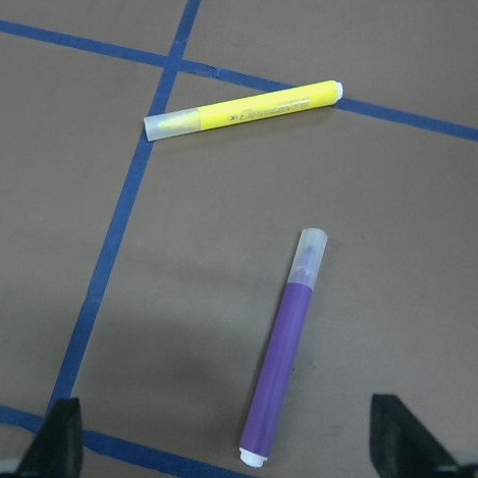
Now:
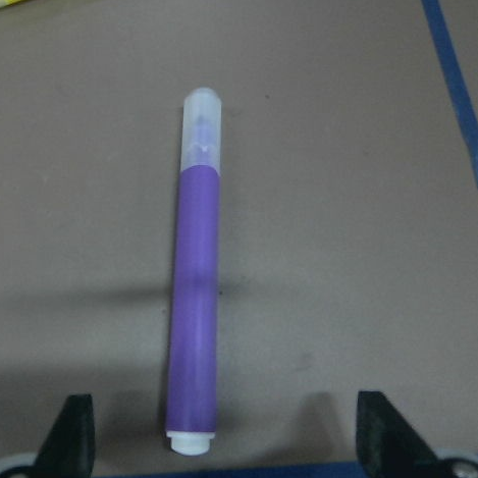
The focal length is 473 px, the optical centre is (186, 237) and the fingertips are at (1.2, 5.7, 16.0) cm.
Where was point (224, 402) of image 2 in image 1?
[277, 441]
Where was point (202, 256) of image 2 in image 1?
[287, 343]
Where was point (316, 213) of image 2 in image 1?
[372, 332]
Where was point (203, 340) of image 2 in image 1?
[276, 393]
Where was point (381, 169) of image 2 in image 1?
[430, 312]
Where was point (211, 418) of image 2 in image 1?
[268, 448]
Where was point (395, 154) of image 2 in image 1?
[445, 303]
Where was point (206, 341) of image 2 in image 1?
[278, 394]
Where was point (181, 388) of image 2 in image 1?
[255, 421]
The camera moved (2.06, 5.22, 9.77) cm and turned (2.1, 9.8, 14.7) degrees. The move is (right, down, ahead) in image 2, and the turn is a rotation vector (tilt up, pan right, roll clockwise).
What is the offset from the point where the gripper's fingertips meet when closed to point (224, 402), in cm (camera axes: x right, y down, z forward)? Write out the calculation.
In image 1: (277, 441)
Lens distortion: small
With the camera's turn undone = (277, 441) rotated by (-2.1, -9.8, -14.7) degrees = (247, 436)
Shift in y = 436 - 402 = 34 px
Pixels from centre = 436 - 237 = 199 px
Depth = (focal length * move down - pixels from centre * move ahead) / shift = (473 * 5.22 - 199 * 9.77) / 34 = (2469.06 - 1944.23) / 34 = 524.83 / 34 = 15.4 cm
Right of the camera = (x - centre x) * depth / focal length = (224 - 186) * 15.4 / 473 = 1.2 cm
Down from the camera = (y - centre y) * depth / focal length = (402 - 237) * 15.4 / 473 = 5.4 cm
Offset = (right, down, depth) - fingertips = (1.2, 5.4, 15.4) - (1.2, 5.7, 16.0) = (0.0, -0.3, -0.6) cm
Would the fingertips close on that exact spot? yes
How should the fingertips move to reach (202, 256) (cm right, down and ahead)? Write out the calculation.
In image 1: (287, 343)
Lens distortion: small
With the camera's turn undone = (287, 343) rotated by (-2.1, -9.8, -14.7) degrees = (231, 340)
Shift in y = 340 - 256 = 84 px
Pixels from centre = 340 - 237 = 103 px
Depth = (focal length * move down - pixels from centre * move ahead) / shift = (473 * 5.22 - 103 * 9.77) / 84 = (2469.06 - 1006.31) / 84 = 1462.75 / 84 = 17.4 cm
Right of the camera = (x - centre x) * depth / focal length = (202 - 186) * 17.4 / 473 = 0.6 cm
Down from the camera = (y - centre y) * depth / focal length = (256 - 237) * 17.4 / 473 = 0.7 cm
Offset = (right, down, depth) - fingertips = (0.6, 0.7, 17.4) - (1.2, 5.7, 16.0) = (-0.6, -5.0, 1.4) cm
Would the fingertips close on that exact spot? no
